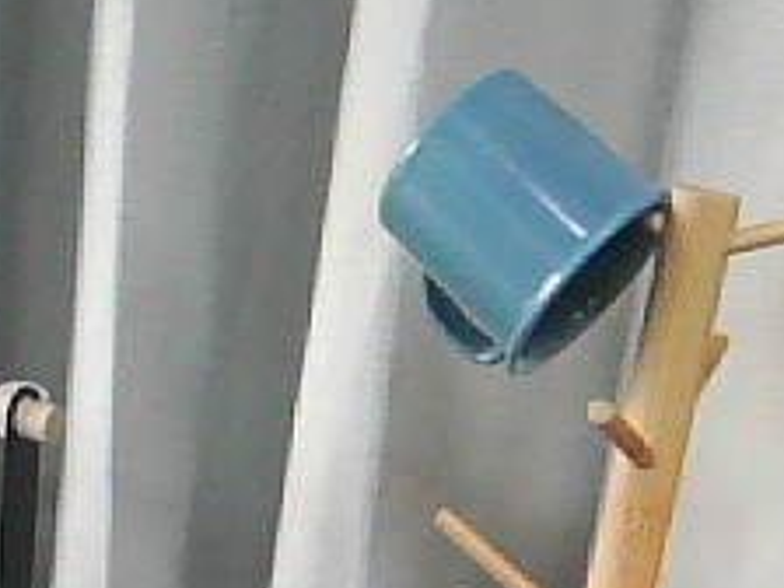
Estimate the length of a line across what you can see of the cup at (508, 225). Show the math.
Real size ≈ 7.8 cm
Endpoints: (415, 145), (603, 307)
Apparent size = √((603 - 415)² + (307 - 145)²) = 248 px
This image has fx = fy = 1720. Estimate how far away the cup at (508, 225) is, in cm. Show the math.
Depth = focal length · real size / apparent size = 1720 · 7.8 / 248 = 54.1 cm
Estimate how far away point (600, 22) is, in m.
0.669
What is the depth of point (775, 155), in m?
0.637
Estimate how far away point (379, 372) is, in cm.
69.0
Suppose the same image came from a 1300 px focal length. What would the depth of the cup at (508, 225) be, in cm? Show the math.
Depth = focal length · real size / apparent size = 1300 · 7.8 / 248 = 40.9 cm
